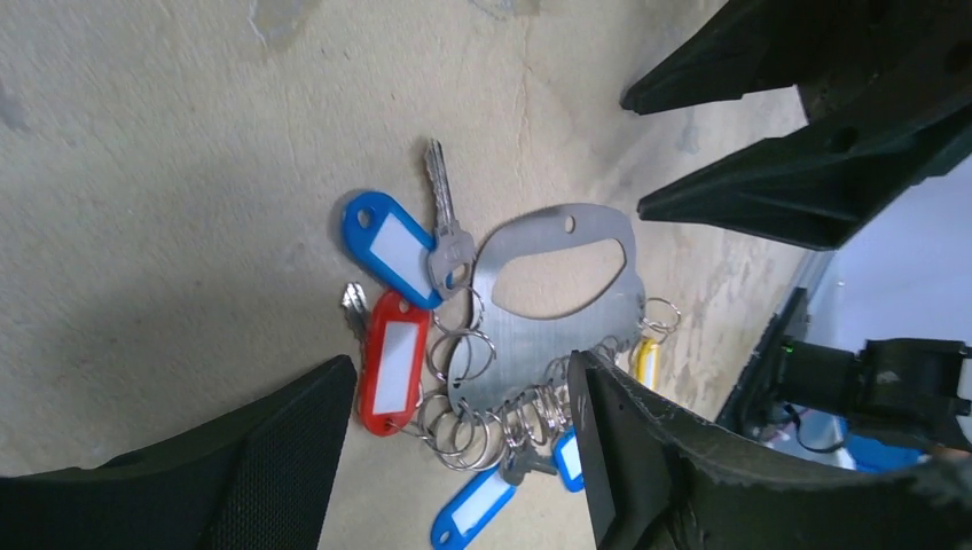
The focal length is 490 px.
For reaching the blue-tagged key located at 390,243, does the blue tag located at 565,469 go up or down in the picture? -> up
in the image, relative to the blue-tagged key located at 390,243, is the blue tag located at 565,469 left or right? -> right
I need the red tag located at 399,321 at the blue tag located at 565,469. Do I move it left or right in the picture? -> right
Is the blue tag located at 565,469 positioned nearer to the camera than the blue-tagged key located at 390,243, or farther away from it? Answer with closer or farther. -> farther
